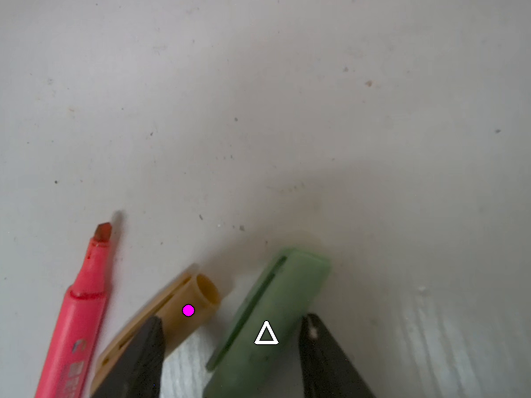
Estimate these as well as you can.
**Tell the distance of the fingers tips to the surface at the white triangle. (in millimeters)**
12 mm.

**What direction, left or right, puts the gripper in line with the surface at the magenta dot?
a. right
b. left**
b

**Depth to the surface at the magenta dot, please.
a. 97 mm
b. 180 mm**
a

